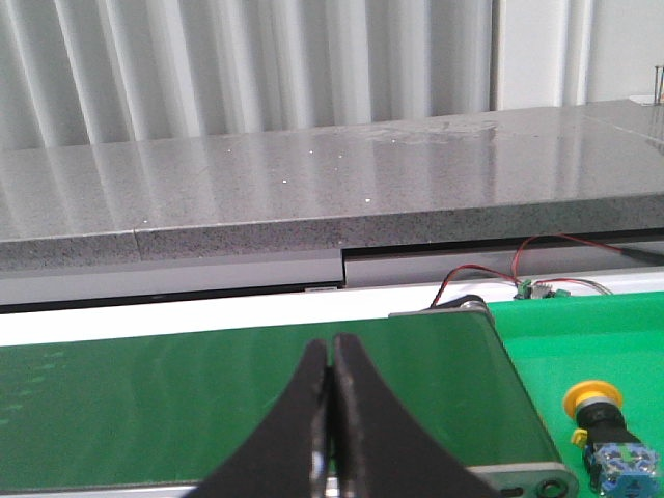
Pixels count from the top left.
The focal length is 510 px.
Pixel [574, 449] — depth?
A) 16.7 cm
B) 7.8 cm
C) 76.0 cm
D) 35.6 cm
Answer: D
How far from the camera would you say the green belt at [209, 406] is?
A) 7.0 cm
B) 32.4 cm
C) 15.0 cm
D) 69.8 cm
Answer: B
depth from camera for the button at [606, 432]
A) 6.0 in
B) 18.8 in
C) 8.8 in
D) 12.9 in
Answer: D
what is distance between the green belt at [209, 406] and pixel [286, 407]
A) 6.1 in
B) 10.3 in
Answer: B
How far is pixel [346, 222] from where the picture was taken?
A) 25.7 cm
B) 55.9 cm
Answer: B
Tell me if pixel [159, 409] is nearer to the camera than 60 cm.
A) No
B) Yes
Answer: B
